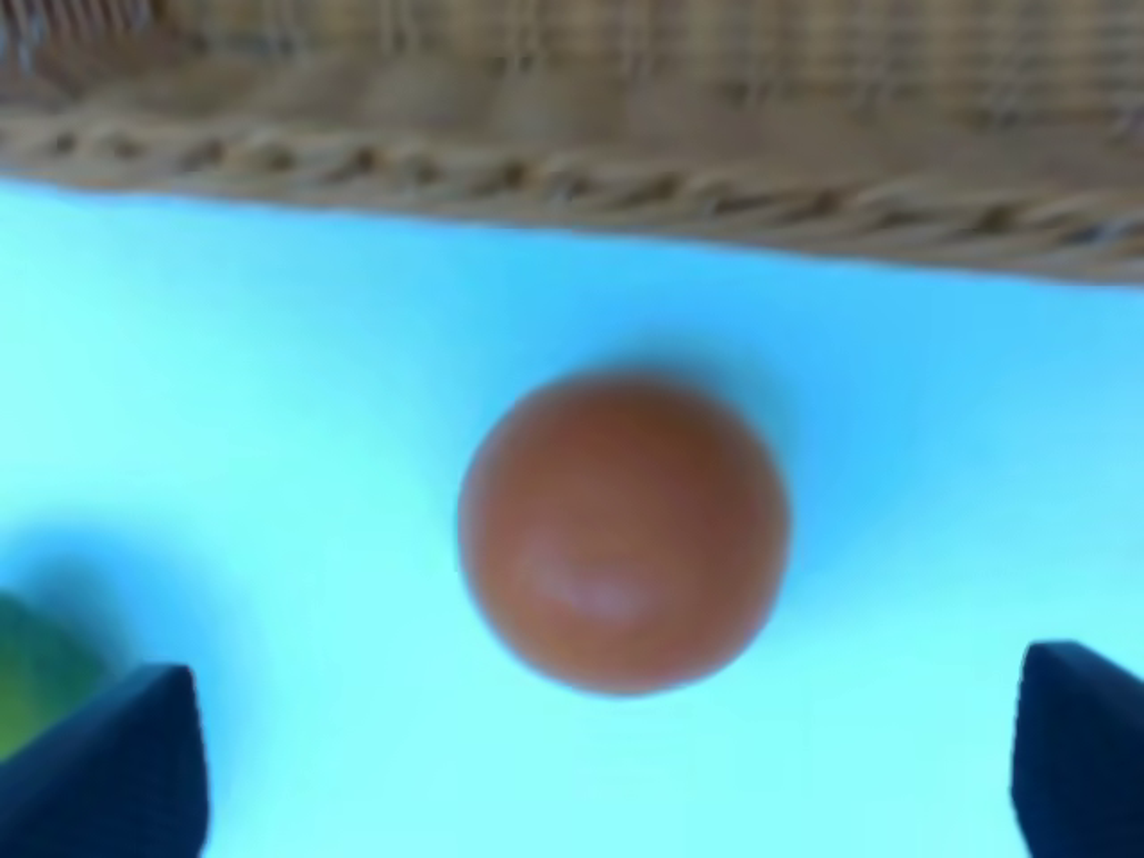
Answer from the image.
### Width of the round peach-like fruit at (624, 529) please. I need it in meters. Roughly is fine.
It's about 0.06 m across.

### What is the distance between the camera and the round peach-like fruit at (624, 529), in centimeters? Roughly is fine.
Close to 19 cm.

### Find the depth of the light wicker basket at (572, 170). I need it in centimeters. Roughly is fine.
Its depth is about 17 cm.

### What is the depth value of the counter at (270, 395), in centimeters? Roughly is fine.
The camera is 24 cm from the counter at (270, 395).

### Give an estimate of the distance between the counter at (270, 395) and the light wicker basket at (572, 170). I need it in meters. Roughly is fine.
Just about 0.11 m.

